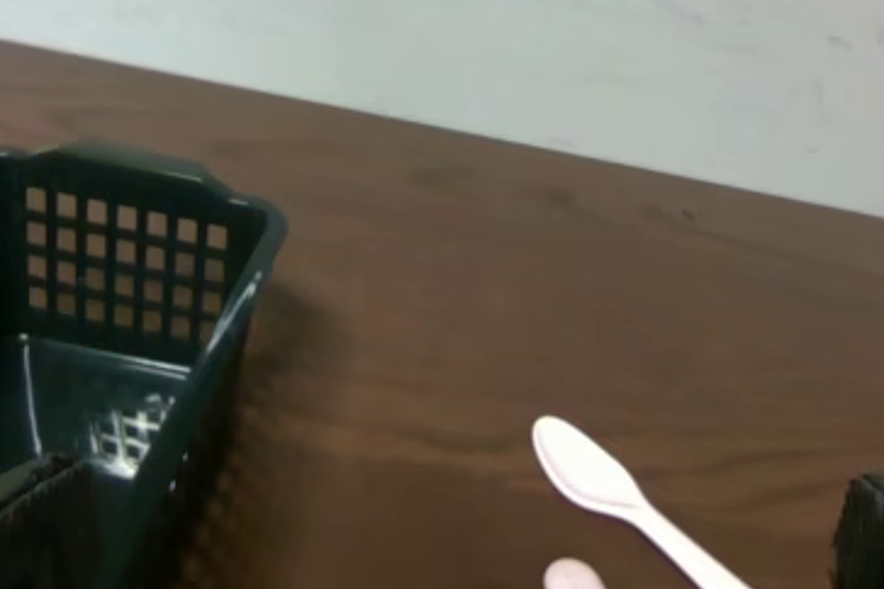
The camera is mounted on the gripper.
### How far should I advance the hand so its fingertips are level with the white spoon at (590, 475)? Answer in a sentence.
Counting only the direction the gripper points, the white spoon at (590, 475) is ahead of the jaw tips by 18.6 cm.

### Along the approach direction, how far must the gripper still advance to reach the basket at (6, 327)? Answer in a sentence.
The approach-axis offset between the TCP and the basket at (6, 327) is 20.5 cm.

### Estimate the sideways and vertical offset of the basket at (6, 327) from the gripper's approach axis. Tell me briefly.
Move 18.8 cm left and 9.7 cm down.

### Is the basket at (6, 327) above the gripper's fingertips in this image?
Yes.

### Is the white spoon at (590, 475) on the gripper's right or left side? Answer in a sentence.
To reach the white spoon at (590, 475), the hand has to go right.

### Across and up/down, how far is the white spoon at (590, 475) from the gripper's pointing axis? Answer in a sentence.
It's 5.3 cm right and 15.6 cm down in the gripper's frame.

